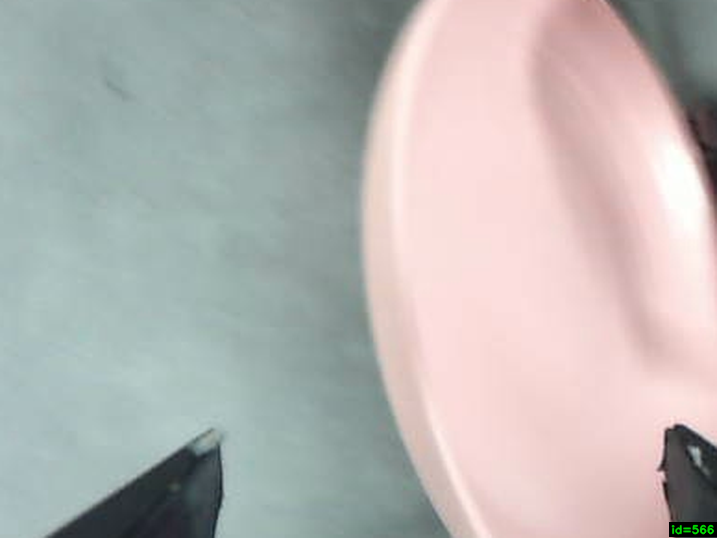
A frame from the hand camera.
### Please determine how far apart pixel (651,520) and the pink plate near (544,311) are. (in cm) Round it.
7

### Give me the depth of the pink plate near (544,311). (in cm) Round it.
27

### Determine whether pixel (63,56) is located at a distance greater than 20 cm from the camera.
Yes

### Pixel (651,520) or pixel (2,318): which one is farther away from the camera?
pixel (2,318)

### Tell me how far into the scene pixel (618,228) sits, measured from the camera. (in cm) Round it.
29

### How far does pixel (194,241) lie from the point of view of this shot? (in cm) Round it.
36

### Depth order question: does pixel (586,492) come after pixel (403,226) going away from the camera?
Yes

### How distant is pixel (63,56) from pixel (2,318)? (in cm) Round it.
12

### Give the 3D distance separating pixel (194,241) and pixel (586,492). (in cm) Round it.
19

